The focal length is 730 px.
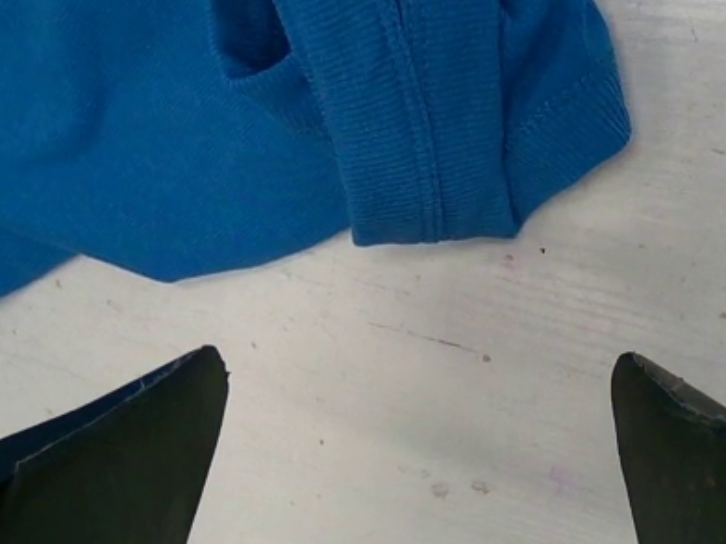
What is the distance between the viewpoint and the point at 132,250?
0.871 feet

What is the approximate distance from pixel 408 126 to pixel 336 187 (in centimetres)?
5.5

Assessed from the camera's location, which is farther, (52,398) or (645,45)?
(52,398)

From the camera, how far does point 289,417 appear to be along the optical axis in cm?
27.5

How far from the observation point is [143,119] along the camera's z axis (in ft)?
0.832

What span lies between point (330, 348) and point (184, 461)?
128mm

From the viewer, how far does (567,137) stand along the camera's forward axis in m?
0.181

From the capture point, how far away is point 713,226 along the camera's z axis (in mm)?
185

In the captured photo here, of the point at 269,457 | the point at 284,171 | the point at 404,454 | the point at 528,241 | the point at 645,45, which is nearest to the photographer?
the point at 645,45

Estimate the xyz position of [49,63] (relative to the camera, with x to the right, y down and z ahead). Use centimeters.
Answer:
(-10.6, -7.1, 26.0)

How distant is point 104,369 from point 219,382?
181mm

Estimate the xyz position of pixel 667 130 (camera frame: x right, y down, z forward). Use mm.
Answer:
(80, -38, 184)

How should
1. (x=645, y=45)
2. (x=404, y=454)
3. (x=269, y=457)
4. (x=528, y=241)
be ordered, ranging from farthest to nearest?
(x=269, y=457)
(x=404, y=454)
(x=528, y=241)
(x=645, y=45)

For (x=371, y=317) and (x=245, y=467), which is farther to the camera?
(x=245, y=467)

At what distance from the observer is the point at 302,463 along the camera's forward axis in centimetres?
27.8

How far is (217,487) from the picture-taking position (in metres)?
0.304

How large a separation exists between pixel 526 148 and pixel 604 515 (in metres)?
0.122

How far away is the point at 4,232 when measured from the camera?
0.971 feet

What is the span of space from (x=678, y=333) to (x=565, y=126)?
0.069 meters

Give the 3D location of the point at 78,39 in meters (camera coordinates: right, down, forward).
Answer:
(-0.093, -0.077, 0.253)

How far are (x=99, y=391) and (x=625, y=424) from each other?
24.8cm

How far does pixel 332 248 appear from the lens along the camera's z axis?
245 millimetres
